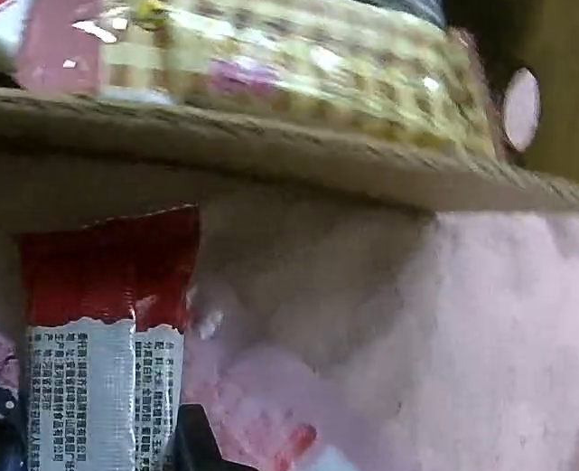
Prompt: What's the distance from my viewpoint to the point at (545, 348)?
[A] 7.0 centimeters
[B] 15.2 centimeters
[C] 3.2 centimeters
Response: [B]

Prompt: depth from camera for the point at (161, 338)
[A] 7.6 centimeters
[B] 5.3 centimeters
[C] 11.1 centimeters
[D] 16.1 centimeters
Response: [C]

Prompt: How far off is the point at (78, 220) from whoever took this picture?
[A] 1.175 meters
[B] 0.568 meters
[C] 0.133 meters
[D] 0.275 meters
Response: [C]

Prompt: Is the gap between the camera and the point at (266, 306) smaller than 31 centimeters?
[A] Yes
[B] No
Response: [A]

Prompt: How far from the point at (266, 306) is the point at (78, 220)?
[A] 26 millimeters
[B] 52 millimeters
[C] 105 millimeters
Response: [B]

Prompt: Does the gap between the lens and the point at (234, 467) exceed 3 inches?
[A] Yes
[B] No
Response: [A]

